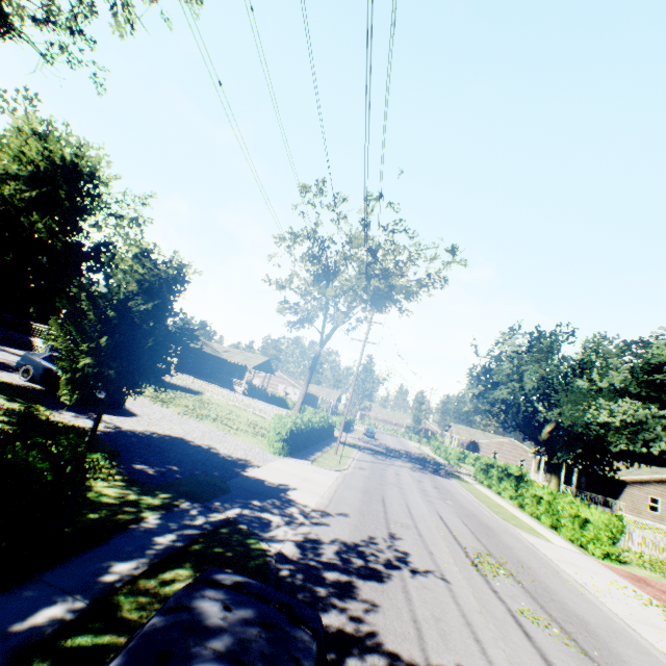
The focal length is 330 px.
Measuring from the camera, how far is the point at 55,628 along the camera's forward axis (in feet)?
13.5

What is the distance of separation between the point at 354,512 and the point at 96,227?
47.3 m

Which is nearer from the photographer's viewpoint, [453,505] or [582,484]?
[453,505]

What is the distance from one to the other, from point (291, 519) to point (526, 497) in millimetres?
21745

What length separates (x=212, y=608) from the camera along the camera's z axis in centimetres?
288

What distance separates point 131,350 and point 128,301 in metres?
1.31

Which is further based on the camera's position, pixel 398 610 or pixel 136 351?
pixel 136 351

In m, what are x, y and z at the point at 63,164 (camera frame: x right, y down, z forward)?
(-7.71, -4.81, 9.54)

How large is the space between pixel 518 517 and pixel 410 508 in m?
9.82

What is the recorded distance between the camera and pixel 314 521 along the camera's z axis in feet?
33.9

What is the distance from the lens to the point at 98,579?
5.15 m

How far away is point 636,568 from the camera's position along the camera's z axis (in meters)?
16.4

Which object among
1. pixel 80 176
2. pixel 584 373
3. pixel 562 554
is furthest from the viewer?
pixel 584 373

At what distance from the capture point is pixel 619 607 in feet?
34.1

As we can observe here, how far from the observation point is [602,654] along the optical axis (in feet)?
24.1

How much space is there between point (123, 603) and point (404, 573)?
21.3ft

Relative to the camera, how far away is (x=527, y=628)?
756cm

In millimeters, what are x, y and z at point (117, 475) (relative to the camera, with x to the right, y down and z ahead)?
(-5922, 3896, 9133)

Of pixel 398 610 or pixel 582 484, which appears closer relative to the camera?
pixel 398 610

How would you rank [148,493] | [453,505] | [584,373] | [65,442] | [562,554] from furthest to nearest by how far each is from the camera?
[584,373]
[453,505]
[562,554]
[148,493]
[65,442]

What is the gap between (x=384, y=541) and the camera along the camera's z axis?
10.4 meters

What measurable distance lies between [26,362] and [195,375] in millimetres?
30649

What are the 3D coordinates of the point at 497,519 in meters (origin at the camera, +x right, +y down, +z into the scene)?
(9.20, 10.42, 18.58)
